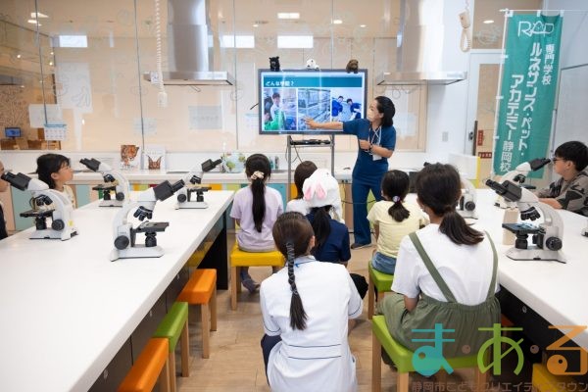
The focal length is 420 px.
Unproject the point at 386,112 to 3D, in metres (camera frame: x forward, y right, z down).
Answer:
(4.02, 0.88, -0.79)

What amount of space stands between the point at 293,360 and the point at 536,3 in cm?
570

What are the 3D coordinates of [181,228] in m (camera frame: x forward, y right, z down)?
(2.33, -0.62, 0.18)

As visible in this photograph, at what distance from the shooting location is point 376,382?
2.01 metres

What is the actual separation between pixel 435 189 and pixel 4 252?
1.94 meters

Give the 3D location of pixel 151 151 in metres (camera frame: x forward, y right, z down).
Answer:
(5.36, -1.80, -0.56)

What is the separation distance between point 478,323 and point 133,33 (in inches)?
203

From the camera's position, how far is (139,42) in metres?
5.23

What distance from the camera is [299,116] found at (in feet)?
14.2

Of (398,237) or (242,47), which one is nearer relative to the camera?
(398,237)

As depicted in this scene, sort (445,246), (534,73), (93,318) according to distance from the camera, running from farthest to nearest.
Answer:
(534,73), (445,246), (93,318)

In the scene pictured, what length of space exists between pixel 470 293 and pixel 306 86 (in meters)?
3.19

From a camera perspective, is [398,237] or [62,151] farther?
[62,151]

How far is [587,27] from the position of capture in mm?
4703

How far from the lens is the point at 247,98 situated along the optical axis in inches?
210

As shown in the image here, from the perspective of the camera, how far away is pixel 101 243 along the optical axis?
6.77 feet

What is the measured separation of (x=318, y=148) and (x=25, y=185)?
3733 millimetres

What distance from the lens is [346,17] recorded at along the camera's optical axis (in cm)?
516

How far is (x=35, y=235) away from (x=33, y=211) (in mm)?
146

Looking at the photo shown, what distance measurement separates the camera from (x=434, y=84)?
5152 mm

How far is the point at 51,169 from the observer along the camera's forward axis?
275cm

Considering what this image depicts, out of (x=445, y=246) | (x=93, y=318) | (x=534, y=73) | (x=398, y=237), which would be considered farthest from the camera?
(x=534, y=73)

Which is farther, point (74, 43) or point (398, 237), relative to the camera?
point (74, 43)
